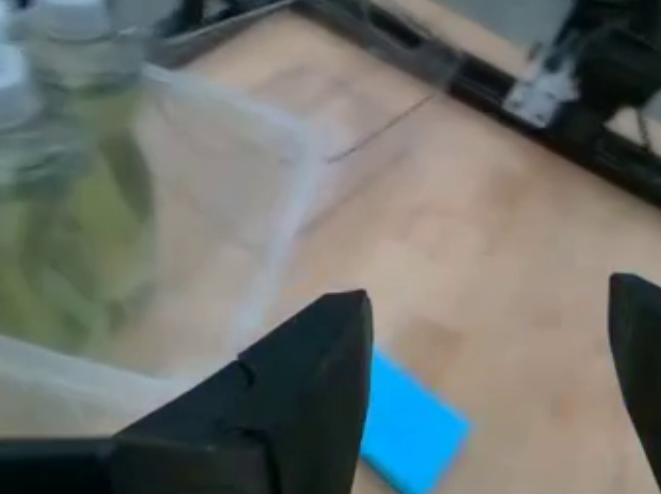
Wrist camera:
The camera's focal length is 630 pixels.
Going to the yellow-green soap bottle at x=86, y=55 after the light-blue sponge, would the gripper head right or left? left
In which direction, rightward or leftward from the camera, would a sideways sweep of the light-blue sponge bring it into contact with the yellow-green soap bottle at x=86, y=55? leftward
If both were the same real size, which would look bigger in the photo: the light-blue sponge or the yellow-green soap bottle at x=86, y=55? the yellow-green soap bottle
